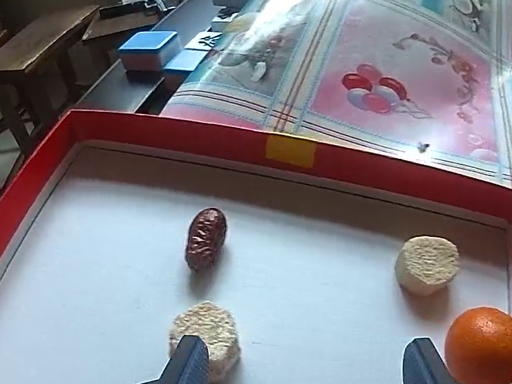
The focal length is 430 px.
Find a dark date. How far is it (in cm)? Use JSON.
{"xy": [206, 239], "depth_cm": 18.2}
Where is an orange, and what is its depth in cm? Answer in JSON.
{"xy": [488, 358], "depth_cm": 14.6}
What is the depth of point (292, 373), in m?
0.165
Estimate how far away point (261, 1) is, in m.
0.296
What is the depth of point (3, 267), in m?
0.182
